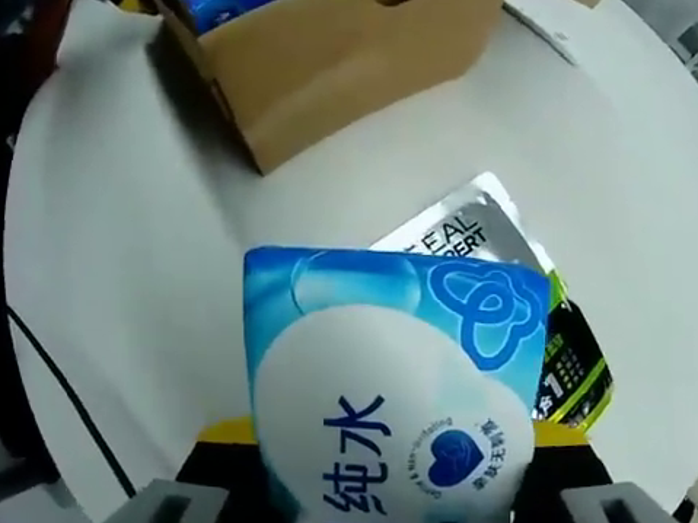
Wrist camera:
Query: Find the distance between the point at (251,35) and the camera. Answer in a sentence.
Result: The point at (251,35) sits about 7.6cm away.
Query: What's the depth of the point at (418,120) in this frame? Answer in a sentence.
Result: I'd say 16.5cm.
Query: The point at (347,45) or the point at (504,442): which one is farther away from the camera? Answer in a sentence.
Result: The point at (347,45) is the more distant one.
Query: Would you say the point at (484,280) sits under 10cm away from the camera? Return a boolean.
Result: True
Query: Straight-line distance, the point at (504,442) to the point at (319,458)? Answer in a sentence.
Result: They're about 4.6cm apart.
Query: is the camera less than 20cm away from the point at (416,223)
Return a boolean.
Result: True
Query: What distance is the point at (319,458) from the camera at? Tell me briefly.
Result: Around 6.1cm.
